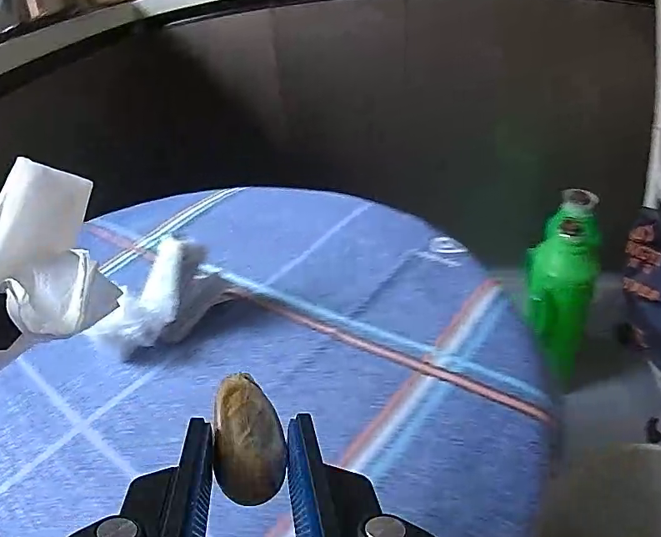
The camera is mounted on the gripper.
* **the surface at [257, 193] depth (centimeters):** 54
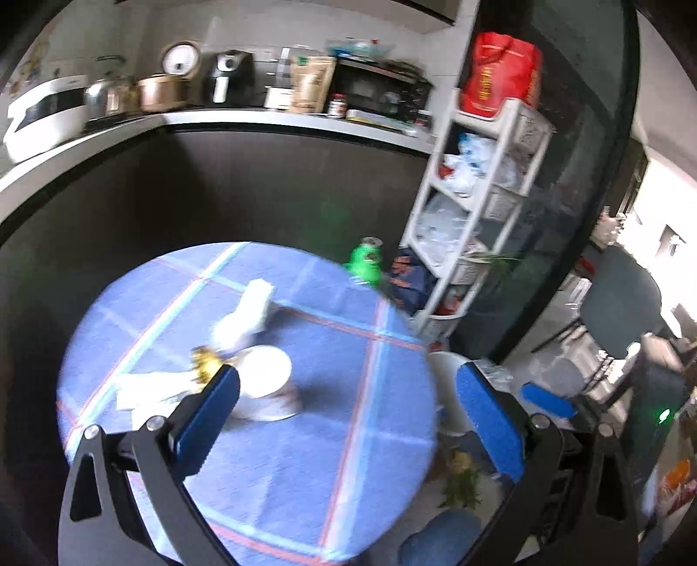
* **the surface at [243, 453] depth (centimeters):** 23
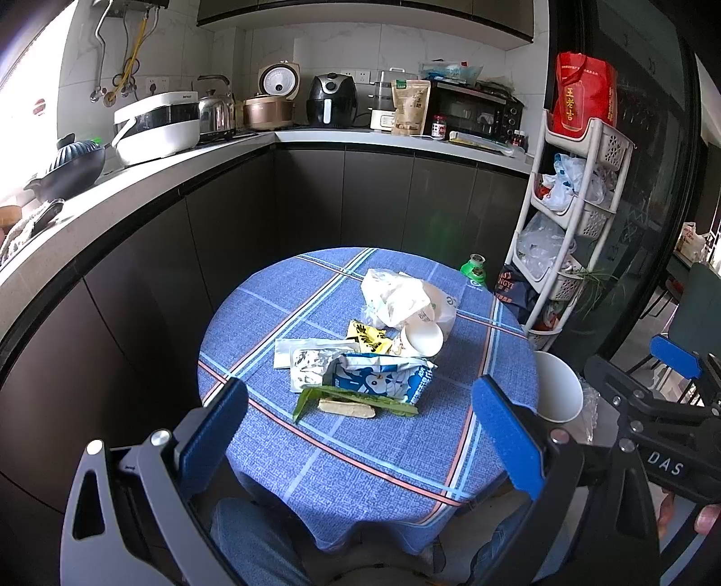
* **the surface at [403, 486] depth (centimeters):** 25
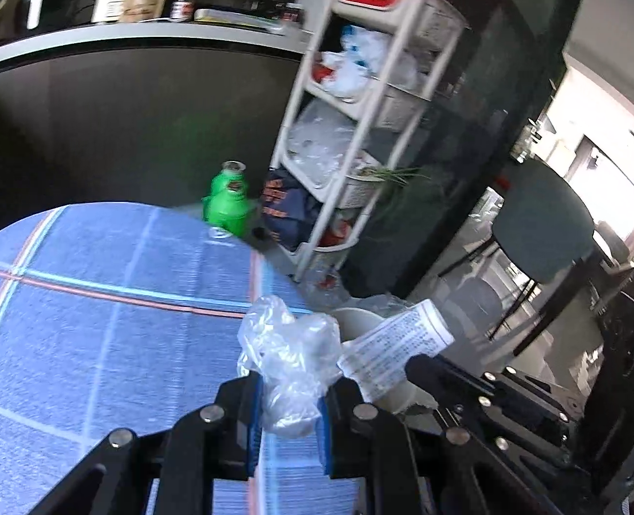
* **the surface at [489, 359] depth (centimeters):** 137
